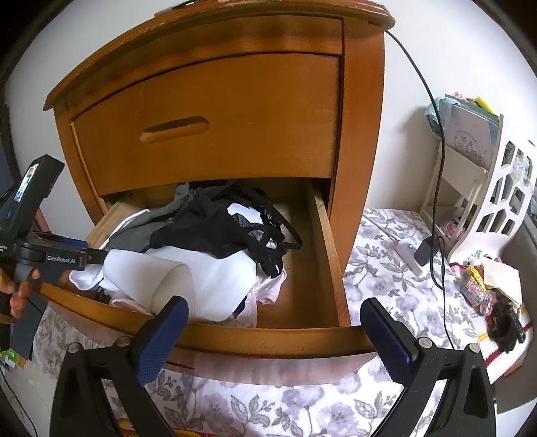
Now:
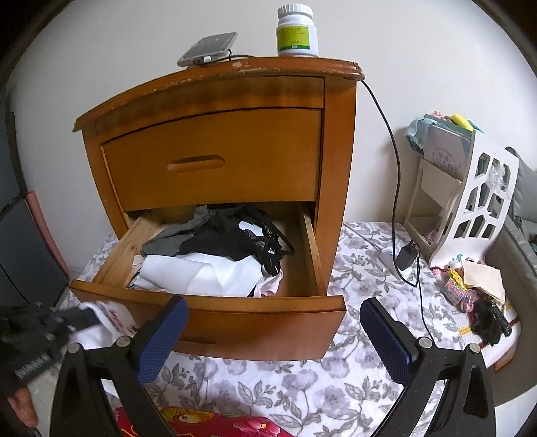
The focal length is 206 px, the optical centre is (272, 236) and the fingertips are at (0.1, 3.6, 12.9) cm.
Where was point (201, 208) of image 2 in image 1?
[182, 187]
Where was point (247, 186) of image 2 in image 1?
[239, 157]
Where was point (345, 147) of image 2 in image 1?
[371, 105]
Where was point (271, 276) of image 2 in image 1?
[270, 278]
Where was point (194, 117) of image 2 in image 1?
[170, 72]
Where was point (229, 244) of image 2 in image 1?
[211, 234]
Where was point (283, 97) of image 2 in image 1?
[288, 39]
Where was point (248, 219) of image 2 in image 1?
[243, 201]
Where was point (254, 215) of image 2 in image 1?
[250, 195]
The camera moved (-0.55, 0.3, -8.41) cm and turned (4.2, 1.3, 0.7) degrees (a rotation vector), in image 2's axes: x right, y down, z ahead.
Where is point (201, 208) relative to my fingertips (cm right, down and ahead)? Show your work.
Same point in image 1: (182, 187)
Lens distortion: too large to triangulate
Depth ≈ 33.7 cm
Right of the camera ≈ -12.2 cm
Down from the camera ≈ -4.8 cm
From the fingertips = (right, down, depth) − fingertips = (-12.2, -4.8, 33.7) − (0.1, 3.6, 12.9) = (-12.3, -8.4, 20.8) cm
Is that point where the fingertips would close? no
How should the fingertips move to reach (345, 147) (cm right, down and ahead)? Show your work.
Same point in image 1: (371, 105)
Lens distortion: too large to triangulate
Depth ≈ 26.2 cm
Right of the camera ≈ 10.5 cm
Down from the camera ≈ -12.8 cm
From the fingertips = (right, down, depth) − fingertips = (10.5, -12.8, 26.2) − (0.1, 3.6, 12.9) = (10.4, -16.4, 13.3) cm
Is that point where the fingertips would close? no
